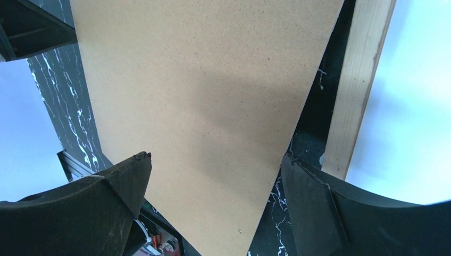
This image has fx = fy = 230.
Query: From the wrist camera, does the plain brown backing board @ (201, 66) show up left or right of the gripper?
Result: Left
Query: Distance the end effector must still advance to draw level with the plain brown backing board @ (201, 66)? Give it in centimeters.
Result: 8.3 centimeters
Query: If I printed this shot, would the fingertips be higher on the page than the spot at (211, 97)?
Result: No
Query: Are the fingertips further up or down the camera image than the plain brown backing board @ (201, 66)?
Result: Down
